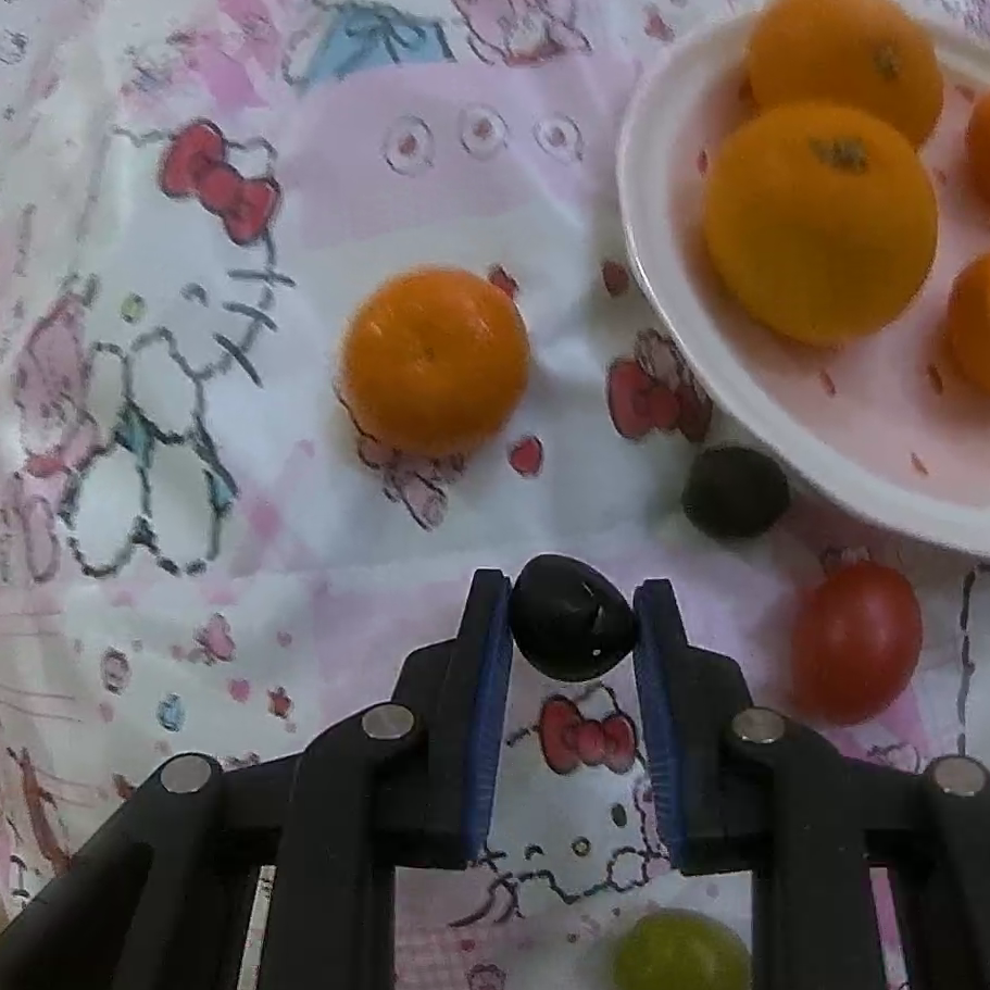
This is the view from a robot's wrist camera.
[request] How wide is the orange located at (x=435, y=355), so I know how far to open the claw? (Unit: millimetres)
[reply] Around 42 millimeters across.
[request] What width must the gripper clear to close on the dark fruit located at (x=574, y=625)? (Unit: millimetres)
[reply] I'd say 23 millimeters.
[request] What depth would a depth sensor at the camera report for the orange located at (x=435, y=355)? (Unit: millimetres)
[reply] 140 millimeters.
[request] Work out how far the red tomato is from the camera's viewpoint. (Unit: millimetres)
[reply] 135 millimeters, roughly.
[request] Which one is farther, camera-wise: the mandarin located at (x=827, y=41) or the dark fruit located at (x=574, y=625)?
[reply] Farther: the mandarin
